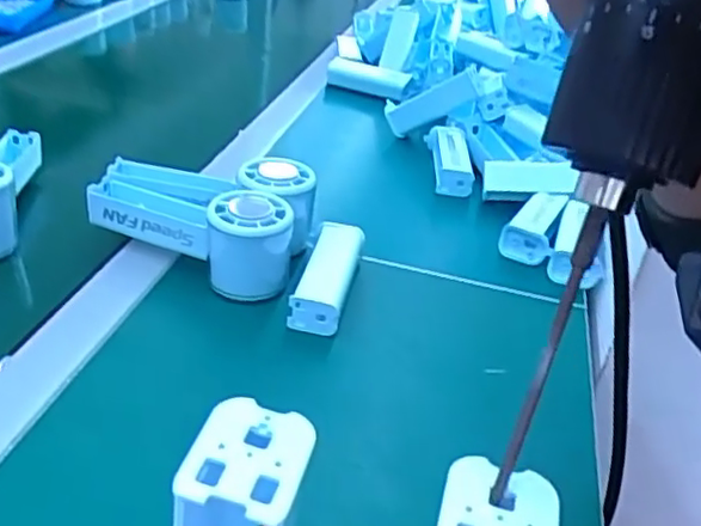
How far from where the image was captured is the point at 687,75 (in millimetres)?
138

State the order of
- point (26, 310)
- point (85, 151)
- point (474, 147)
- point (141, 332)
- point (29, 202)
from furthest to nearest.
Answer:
point (85, 151)
point (474, 147)
point (29, 202)
point (26, 310)
point (141, 332)

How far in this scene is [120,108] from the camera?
1.656 m

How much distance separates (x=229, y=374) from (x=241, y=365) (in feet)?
0.038

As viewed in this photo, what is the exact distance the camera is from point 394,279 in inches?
21.98

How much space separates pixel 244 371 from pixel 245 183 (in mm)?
143

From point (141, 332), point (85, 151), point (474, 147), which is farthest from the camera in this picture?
point (85, 151)

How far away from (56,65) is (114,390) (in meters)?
1.228

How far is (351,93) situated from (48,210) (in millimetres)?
413

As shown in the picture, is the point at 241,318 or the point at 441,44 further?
the point at 441,44

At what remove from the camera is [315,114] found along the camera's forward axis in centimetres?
89.8

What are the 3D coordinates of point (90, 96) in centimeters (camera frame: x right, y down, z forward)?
(-56.1, -35.9, 159.3)

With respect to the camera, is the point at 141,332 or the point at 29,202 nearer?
the point at 141,332

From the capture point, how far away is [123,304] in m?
0.498

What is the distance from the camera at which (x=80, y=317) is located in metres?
0.477

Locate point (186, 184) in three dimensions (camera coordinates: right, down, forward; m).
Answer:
(-0.123, -0.059, 0.555)

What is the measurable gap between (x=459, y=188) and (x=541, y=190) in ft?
0.246

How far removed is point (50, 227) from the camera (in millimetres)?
691

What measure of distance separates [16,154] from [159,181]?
0.169m

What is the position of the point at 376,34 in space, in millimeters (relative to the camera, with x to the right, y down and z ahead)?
(38, -335, 1083)

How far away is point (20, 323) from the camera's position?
1.841ft

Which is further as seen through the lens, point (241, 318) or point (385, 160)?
point (385, 160)

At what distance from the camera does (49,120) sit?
1.601 meters
